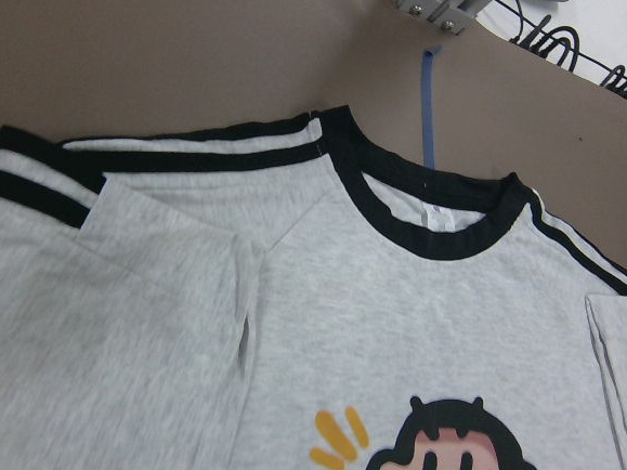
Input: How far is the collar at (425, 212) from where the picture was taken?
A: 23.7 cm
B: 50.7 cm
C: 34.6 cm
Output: C
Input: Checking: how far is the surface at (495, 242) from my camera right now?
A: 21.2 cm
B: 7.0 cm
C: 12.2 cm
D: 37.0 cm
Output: D
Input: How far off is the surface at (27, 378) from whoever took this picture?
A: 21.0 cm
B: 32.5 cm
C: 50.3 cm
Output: A
